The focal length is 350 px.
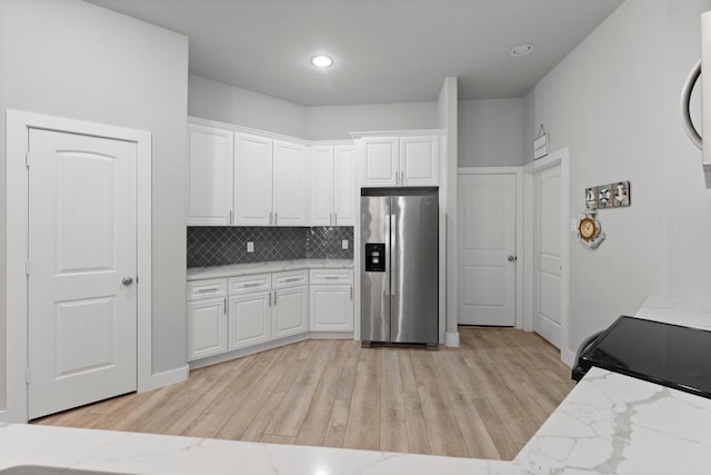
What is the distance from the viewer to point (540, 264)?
4109 mm

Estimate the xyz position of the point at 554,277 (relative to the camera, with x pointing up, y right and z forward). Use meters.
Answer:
(-0.43, 2.13, 3.76)

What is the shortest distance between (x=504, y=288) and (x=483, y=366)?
4.92ft

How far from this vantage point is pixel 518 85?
3.97 m

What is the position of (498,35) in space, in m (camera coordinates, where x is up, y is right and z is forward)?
(1.69, 1.20, 2.94)

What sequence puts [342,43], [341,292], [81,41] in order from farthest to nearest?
[341,292] > [342,43] > [81,41]

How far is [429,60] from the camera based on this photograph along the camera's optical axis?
339cm

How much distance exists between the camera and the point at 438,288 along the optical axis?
12.4 feet

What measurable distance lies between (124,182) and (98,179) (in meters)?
0.16

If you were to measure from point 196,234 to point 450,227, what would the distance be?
2738 mm

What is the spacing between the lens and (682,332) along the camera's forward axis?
1.29 m

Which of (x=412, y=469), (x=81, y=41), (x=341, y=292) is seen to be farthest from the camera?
(x=341, y=292)

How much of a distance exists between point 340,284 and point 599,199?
2612 millimetres

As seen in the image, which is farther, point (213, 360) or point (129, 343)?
point (213, 360)

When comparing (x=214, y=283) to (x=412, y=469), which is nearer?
(x=412, y=469)

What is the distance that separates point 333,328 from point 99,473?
3.65 meters

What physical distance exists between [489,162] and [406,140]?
1240 millimetres

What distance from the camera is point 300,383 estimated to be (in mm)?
2902

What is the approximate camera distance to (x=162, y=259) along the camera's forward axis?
2.83 meters

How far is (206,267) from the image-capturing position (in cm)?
373

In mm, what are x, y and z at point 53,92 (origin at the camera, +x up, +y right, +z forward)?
(961, -2007, 2338)

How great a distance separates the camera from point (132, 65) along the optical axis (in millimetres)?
2662

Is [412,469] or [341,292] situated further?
[341,292]
